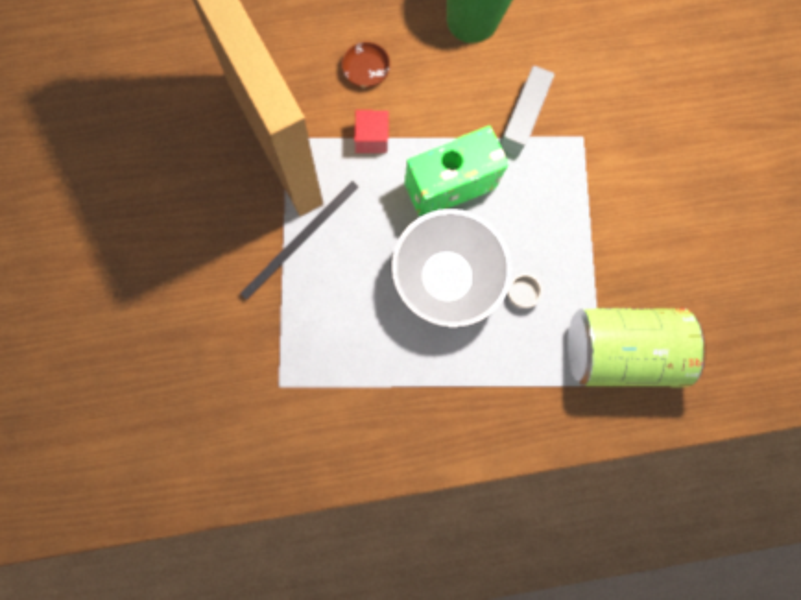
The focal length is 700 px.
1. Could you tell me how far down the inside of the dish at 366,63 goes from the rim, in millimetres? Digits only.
14
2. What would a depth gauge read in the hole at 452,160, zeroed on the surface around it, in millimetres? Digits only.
33
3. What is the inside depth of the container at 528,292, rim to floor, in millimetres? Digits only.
14
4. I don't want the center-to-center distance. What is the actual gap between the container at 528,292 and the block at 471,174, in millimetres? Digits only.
96
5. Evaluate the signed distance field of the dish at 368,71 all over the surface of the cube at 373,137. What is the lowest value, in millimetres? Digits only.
38
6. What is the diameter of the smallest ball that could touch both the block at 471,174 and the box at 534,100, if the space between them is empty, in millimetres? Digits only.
21
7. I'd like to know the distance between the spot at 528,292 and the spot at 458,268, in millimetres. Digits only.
76
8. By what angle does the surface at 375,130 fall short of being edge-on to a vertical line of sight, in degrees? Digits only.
89
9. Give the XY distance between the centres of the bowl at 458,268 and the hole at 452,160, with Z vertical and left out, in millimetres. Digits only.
102
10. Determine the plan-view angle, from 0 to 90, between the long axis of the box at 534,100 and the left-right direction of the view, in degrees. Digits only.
67
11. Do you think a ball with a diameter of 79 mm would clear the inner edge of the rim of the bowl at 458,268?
Yes
